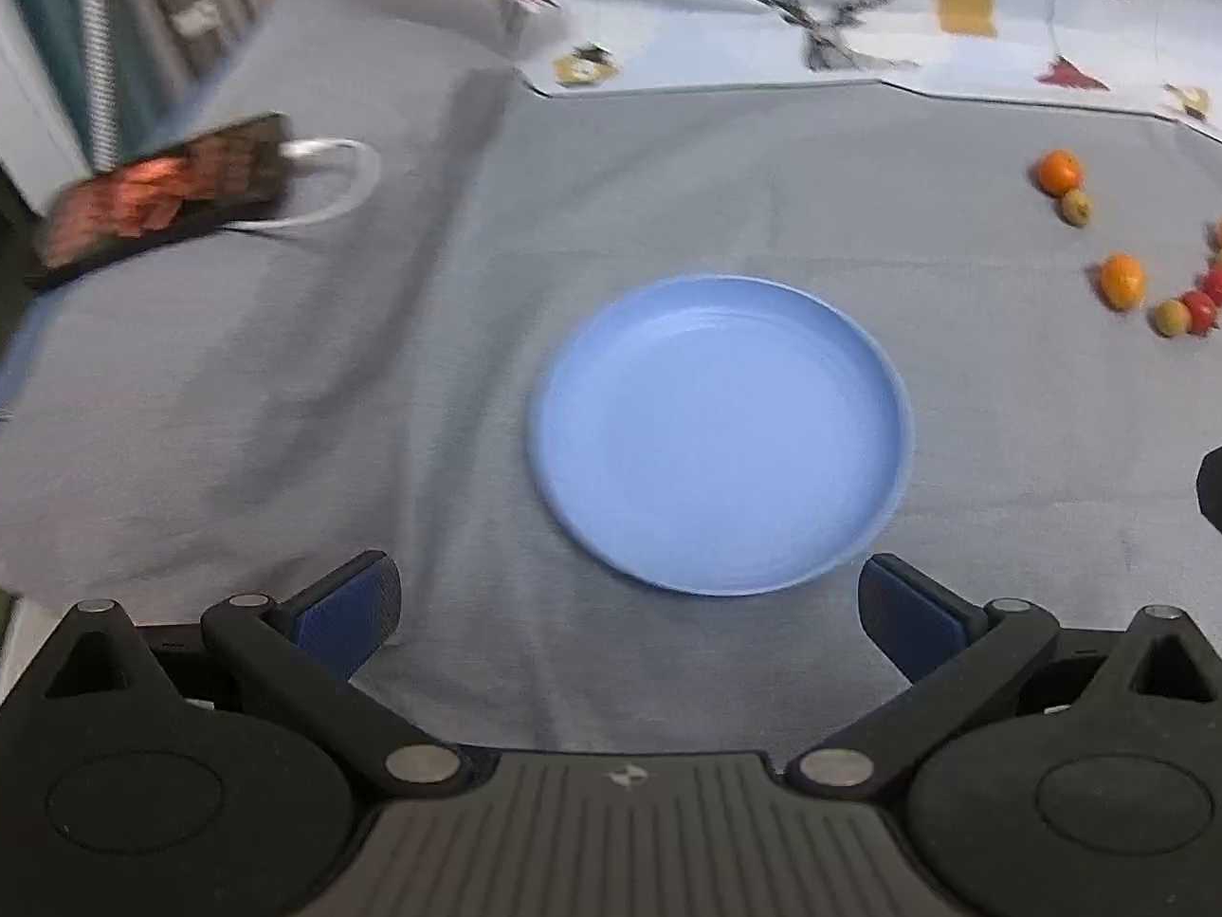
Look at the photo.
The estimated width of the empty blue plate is 19.8cm.
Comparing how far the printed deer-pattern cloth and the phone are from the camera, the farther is the printed deer-pattern cloth.
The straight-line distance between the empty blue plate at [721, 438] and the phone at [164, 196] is 31.6cm.
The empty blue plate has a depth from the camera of 37.0cm.
